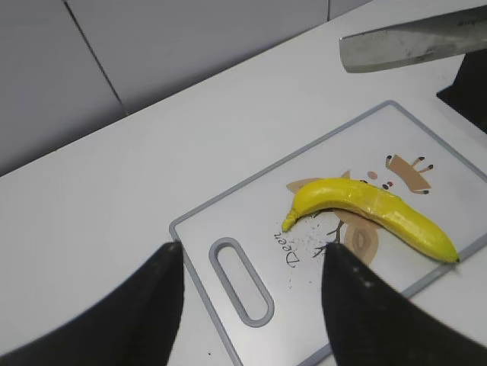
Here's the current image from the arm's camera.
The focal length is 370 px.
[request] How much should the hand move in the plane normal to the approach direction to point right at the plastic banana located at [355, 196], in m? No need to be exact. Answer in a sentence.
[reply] To center the plastic banana located at [355, 196] on the tool axis, the gripper moves 0.12 m right and 0.11 m down.
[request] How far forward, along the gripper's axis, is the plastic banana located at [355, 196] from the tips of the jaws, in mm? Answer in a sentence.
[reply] Measured along the approach axis, the fingertips are short of the plastic banana located at [355, 196] by 295 mm.
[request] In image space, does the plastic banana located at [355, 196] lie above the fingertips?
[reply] Yes.
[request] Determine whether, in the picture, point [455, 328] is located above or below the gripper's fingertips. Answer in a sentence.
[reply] Point [455, 328] appears below the gripper's fingertips in the picture.
